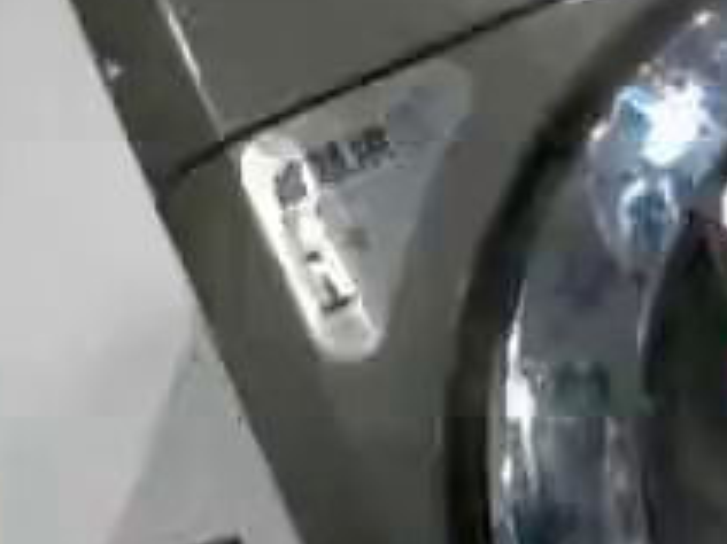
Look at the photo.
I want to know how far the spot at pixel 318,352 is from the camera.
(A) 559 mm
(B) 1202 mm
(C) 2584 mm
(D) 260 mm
(A)
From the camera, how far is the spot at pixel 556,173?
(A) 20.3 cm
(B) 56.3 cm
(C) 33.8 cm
(B)
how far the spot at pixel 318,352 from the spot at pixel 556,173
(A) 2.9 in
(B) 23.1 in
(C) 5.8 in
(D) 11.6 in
(C)
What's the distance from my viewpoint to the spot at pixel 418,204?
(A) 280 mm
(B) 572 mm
(B)
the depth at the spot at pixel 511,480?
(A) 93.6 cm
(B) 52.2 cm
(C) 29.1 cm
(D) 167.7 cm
(B)
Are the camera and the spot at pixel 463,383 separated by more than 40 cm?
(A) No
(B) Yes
(B)
